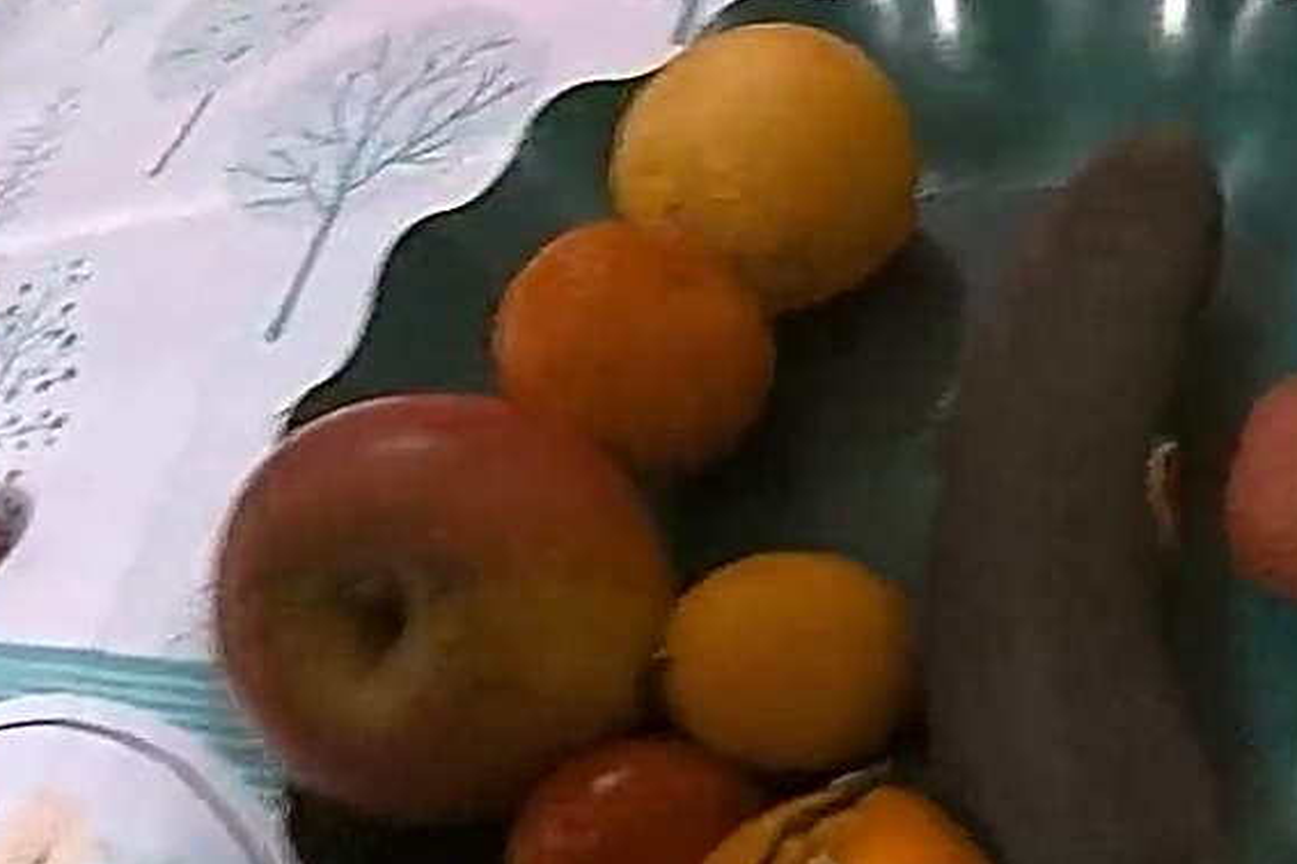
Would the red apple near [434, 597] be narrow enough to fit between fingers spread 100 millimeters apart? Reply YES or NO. YES
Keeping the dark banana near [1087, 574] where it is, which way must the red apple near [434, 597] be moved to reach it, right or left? right
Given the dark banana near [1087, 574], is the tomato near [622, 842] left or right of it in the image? left
